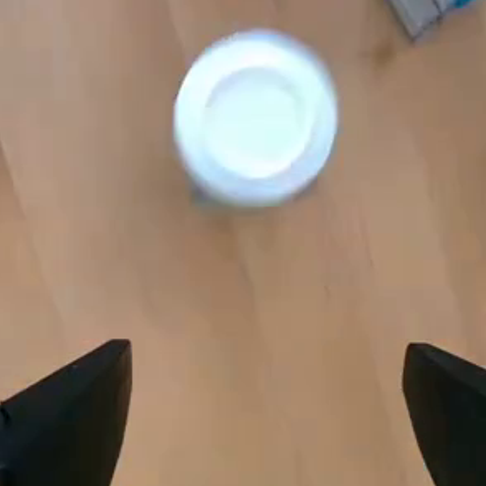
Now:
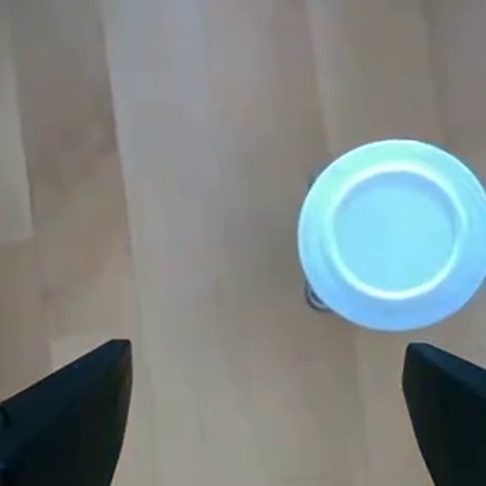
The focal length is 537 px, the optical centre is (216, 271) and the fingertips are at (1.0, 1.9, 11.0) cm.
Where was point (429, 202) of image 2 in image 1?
[279, 93]
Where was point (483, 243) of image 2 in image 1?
[326, 125]
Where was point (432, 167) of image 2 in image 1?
[277, 60]
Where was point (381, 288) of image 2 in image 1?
[250, 172]
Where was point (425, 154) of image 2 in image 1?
[271, 49]
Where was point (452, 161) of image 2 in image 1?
[293, 52]
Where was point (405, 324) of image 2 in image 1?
[271, 198]
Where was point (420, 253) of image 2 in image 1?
[277, 140]
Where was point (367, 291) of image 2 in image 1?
[240, 175]
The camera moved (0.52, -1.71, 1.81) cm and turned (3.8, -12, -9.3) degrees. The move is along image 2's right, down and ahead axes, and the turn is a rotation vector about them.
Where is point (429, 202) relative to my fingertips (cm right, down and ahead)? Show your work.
Same point in image 1: (279, 93)
Lens distortion: small
With the camera's turn undone = (279, 93) rotated by (-3.8, 12, 9.3) degrees = (422, 146)
Shift in y = 146 - 202 = -56 px
Pixels from centre = 146 - 271 = -125 px
Depth = (focal length · move down - pixels from centre · move ahead) / shift = (537 · (-1.71) - (-125) · 1.81) / (-56) = (-918.27 - (-226.25)) / (-56) = -692.02 / (-56) = 12.4 cm
Right of the camera = (x - centre x) · depth / focal length = (429 - 216) · 12.4 / 537 = 4.9 cm
Down from the camera = (y - centre y) · depth / focal length = (202 - 271) · 12.4 / 537 = -1.6 cm
From the fingertips = (right, down, depth) - fingertips = (4.9, -1.6, 12.4) - (1.0, 1.9, 11.0) = (3.9, -3.5, 1.4) cm
Would closing now pinch that exact spot? no
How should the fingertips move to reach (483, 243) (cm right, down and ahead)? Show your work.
Same point in image 1: (326, 125)
Lens distortion: small
With the camera's turn undone = (326, 125) rotated by (-3.8, 12, 9.3) degrees = (468, 184)
Shift in y = 184 - 243 = -59 px
Pixels from centre = 184 - 271 = -87 px
Depth = (focal length · move down - pixels from centre · move ahead) / shift = (537 · (-1.71) - (-87) · 1.81) / (-59) = (-918.27 - (-157.47)) / (-59) = -760.8 / (-59) = 12.9 cm
Right of the camera = (x - centre x) · depth / focal length = (483 - 216) · 12.9 / 537 = 6.4 cm
Down from the camera = (y - centre y) · depth / focal length = (243 - 271) · 12.9 / 537 = -0.7 cm
From the fingertips = (right, down, depth) - fingertips = (6.4, -0.7, 12.9) - (1.0, 1.9, 11.0) = (5.4, -2.6, 1.9) cm
Would closing now pinch that exact spot? no
